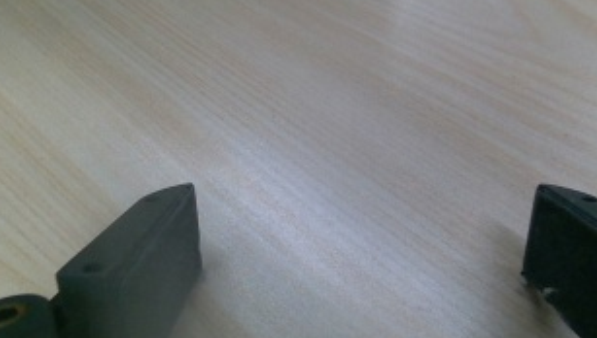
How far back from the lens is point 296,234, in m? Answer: 0.109 m
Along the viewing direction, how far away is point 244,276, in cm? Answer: 10.4 cm
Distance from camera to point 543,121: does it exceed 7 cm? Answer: yes
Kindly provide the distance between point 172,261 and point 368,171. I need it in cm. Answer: 6.0 cm
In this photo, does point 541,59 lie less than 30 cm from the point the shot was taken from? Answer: yes
